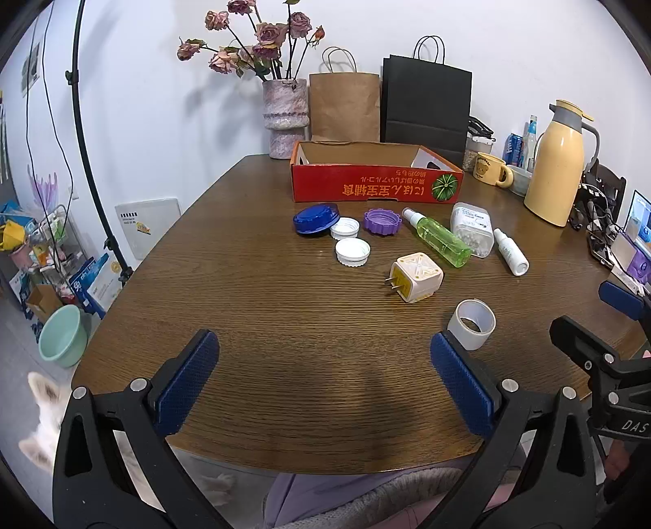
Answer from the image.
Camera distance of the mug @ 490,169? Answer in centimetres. 56.8 cm
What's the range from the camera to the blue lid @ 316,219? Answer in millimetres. 331 mm
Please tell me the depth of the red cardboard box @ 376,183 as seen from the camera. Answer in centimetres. 42.0 cm
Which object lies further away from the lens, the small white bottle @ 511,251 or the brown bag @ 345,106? the brown bag
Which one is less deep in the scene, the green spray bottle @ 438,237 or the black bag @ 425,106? the green spray bottle
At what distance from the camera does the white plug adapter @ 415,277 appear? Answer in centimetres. 23.3 cm
